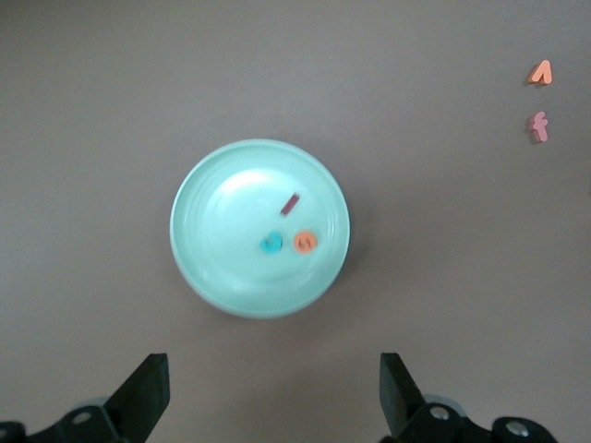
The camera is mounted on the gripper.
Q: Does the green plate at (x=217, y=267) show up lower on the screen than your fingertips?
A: No.
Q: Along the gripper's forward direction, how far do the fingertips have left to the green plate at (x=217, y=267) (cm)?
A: The green plate at (x=217, y=267) lies ahead of the gripper tips, along the gripper axis, by 25.5 cm.
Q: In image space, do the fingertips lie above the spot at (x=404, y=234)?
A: No.
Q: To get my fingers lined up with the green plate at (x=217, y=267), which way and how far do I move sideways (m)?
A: With respect to the gripper tips, the lateral displacement of the green plate at (x=217, y=267) is 0.085 m to the left.
